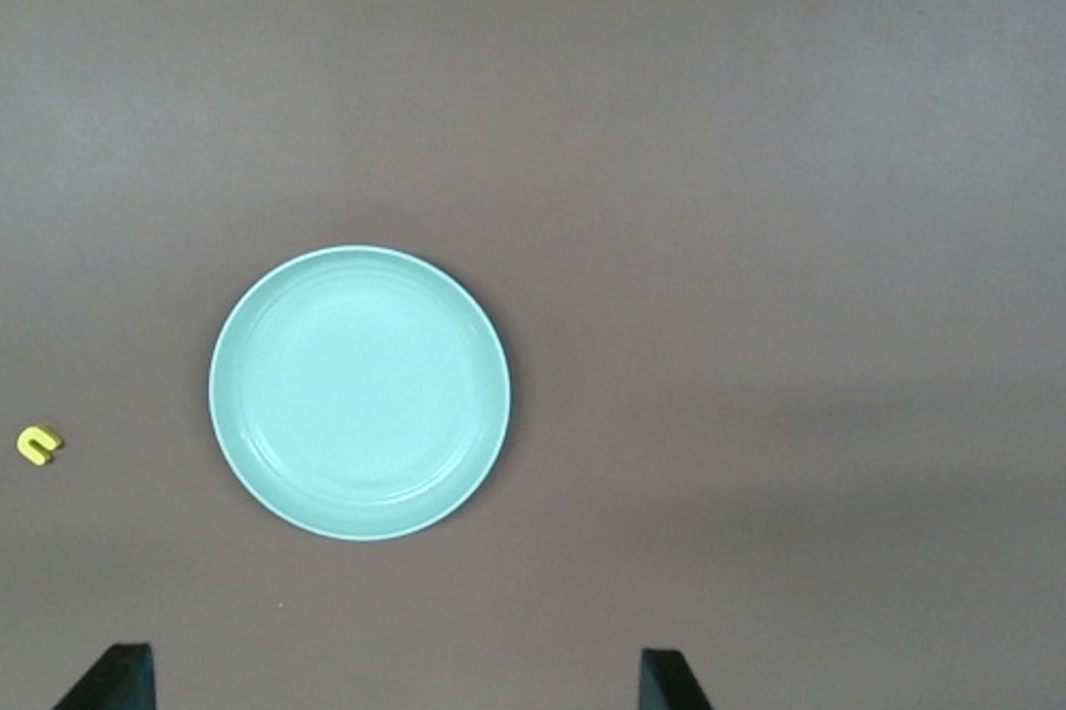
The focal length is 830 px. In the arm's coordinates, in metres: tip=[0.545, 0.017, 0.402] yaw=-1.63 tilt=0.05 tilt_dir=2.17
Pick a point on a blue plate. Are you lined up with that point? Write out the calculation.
Blue plate: at (357, 380)
Going straight down, the gripper lands at: (459, 371)
Error right in the picture ≈ -0.070 m
Error up in the picture ≈ -0.006 m
Picture right, in the arm's axes = (cos(yaw), sin(yaw)) = (cos(-1.63), sin(-1.63)) = (-0.059, -0.998)
Picture up, in the arm's axes = (-sin(yaw), cos(yaw)) = (0.998, -0.059)
Move = error right · picture right + error up · picture up = -0.070 · (-0.059, -0.998) + (-0.006) · (0.998, -0.059) = (-0.002, 0.070) m
Target = tip + move = (0.545, 0.017) + (-0.002, 0.070) = (0.543, 0.087) m
Distance to move = √((-0.002)² + 0.070²) = 0.070 m
Lined up (within 0.02 m)? 0.070 ≥ 0.02, so no
